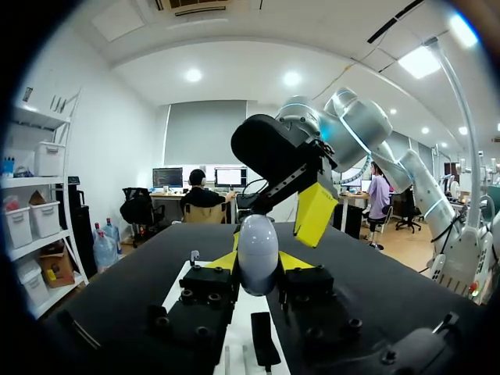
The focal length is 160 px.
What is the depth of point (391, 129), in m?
0.224
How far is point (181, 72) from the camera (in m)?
1.669
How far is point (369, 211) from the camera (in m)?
1.841
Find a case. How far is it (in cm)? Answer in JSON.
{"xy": [258, 251], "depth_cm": 9.3}
